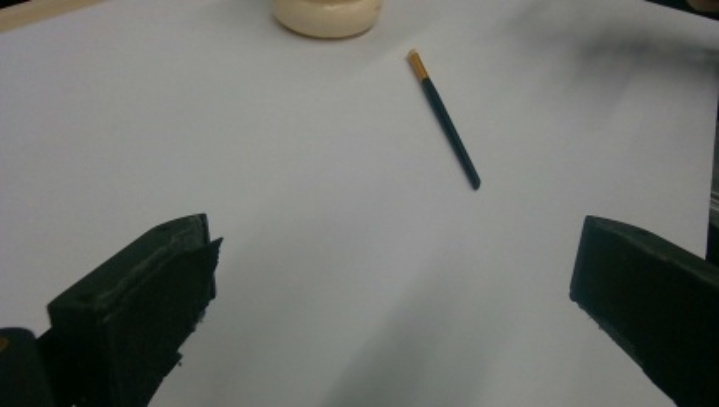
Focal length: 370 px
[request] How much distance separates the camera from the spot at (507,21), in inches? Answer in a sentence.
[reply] In camera coordinates, the spot at (507,21) has a depth of 15.0 inches.
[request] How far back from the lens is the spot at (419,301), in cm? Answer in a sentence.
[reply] The camera sees the spot at (419,301) at a depth of 18.3 centimeters.
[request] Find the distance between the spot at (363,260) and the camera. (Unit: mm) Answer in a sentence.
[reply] In this image, the depth of the spot at (363,260) is roughly 195 millimeters.
